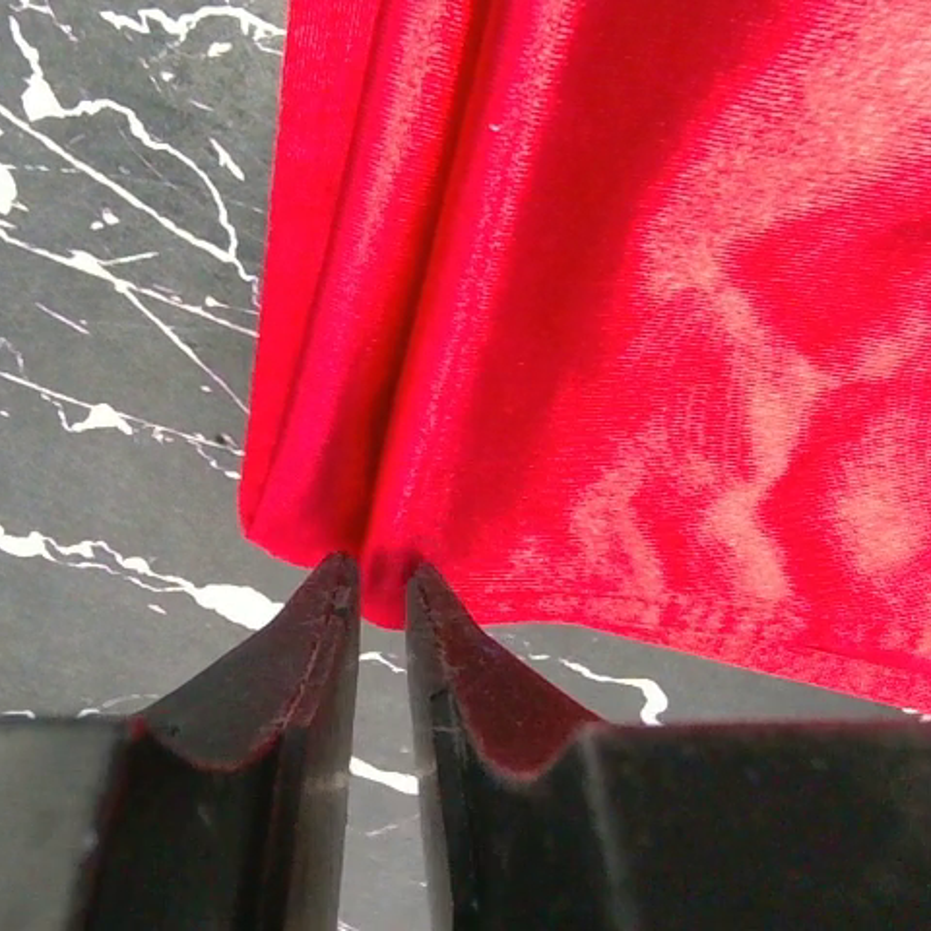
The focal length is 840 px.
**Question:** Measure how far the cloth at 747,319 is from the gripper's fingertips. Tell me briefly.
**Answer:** Close to 7.4 cm.

